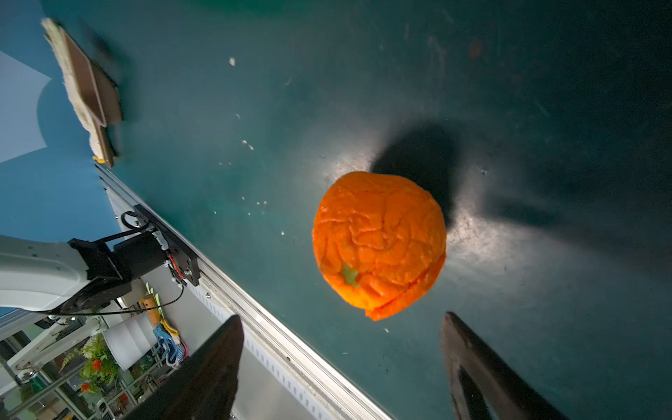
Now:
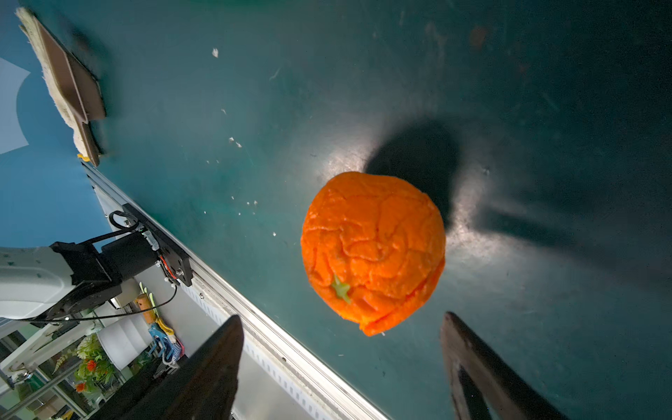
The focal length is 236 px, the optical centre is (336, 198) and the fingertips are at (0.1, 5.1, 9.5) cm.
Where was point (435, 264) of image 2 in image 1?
[436, 256]
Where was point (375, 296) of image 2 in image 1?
[380, 282]
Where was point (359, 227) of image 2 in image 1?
[367, 219]
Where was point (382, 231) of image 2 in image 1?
[388, 223]
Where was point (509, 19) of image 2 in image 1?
[502, 35]
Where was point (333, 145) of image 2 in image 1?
[340, 148]
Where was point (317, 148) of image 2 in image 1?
[326, 150]
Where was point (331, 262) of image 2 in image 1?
[340, 250]
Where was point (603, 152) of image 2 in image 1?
[590, 153]
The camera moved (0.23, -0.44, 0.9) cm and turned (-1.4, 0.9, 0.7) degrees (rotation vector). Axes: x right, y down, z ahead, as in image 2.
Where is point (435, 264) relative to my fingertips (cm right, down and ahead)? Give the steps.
Match in image 1: (436, 256)
Lens distortion: small
Without the rotation = (436, 256) rotated by (1.4, -0.9, -0.7) degrees = (432, 248)
Shift in y = 248 - 264 = -16 px
Pixels from centre = 248 - 198 = 50 px
Depth = (focal length · move down - pixels from centre · move ahead) / shift = (236 · (-0.44) - 50 · 0.9) / (-16) = (-103.84 - 45) / (-16) = -148.84 / (-16) = 9.3 cm
Right of the camera ≈ 3.9 cm
Down from the camera ≈ 2.4 cm
From the fingertips = (right, down, depth) - fingertips = (3.9, 2.4, 9.3) - (0.1, 5.1, 9.5) = (3.8, -2.7, -0.2) cm
Would closing now pinch that exact spot? no
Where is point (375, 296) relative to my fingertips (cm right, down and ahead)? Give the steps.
Match in image 1: (380, 282)
Lens distortion: small
Without the rotation = (380, 282) rotated by (1.4, -0.9, -0.7) degrees = (377, 275)
Shift in y = 275 - 296 = -21 px
Pixels from centre = 275 - 198 = 77 px
Depth = (focal length · move down - pixels from centre · move ahead) / shift = (236 · (-0.44) - 77 · 0.9) / (-21) = (-103.84 - 69.3) / (-21) = -173.14 / (-21) = 8.2 cm
Right of the camera ≈ 1.4 cm
Down from the camera ≈ 3.2 cm
From the fingertips = (right, down, depth) - fingertips = (1.4, 3.2, 8.2) - (0.1, 5.1, 9.5) = (1.3, -1.9, -1.3) cm
Would closing now pinch that exact spot? no
